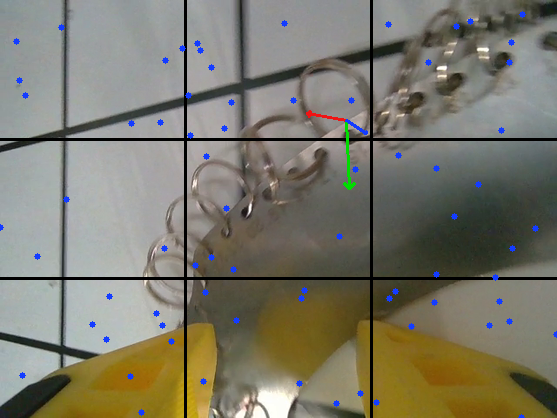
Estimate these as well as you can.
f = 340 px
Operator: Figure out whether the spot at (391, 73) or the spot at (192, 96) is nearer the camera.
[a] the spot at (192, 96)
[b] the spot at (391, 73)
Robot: [b]
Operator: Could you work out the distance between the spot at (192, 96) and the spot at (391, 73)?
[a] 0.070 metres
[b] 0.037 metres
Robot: [a]
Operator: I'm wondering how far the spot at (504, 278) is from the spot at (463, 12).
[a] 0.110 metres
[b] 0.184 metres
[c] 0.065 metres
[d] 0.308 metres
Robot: [c]
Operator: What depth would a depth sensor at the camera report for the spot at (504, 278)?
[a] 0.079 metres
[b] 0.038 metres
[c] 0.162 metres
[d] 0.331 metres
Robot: [a]
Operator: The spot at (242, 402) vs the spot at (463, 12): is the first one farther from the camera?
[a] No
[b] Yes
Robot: [b]
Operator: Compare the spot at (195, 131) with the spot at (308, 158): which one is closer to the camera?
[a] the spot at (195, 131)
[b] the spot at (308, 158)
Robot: [b]
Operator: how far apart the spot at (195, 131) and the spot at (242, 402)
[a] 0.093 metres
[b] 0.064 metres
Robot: [a]
